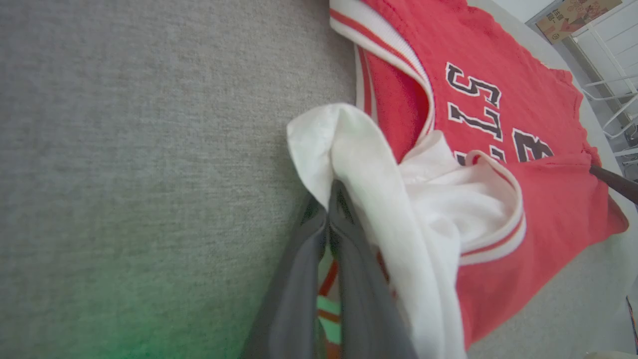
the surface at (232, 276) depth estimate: 0.078 metres
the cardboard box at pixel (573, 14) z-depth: 1.846 metres
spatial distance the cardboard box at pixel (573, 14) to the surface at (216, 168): 3.043 metres
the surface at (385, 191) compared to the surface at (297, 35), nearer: the surface at (385, 191)
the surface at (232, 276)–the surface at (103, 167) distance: 0.051 metres
